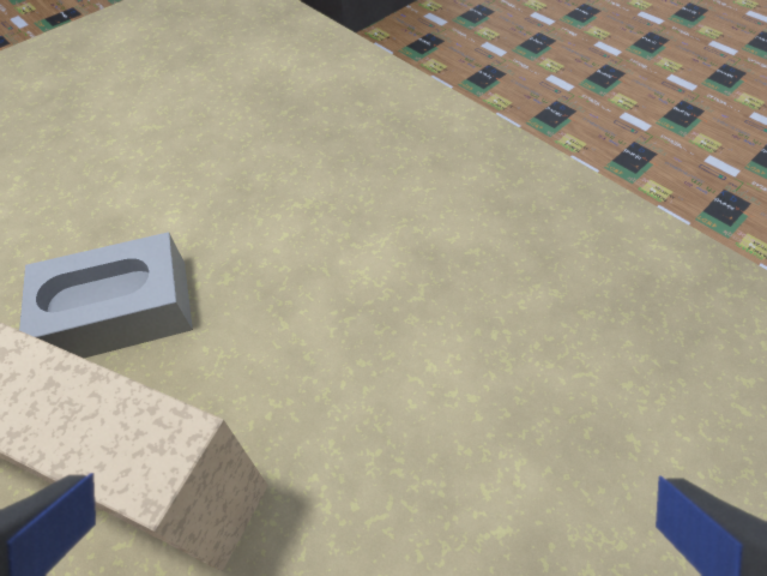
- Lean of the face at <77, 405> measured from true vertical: 90 deg
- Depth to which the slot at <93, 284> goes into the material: 1.4 cm
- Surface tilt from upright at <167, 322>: 0 deg
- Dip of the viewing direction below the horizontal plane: 55 deg
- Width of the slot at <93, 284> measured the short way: 3.1 cm
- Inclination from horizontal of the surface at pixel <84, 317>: 1 deg
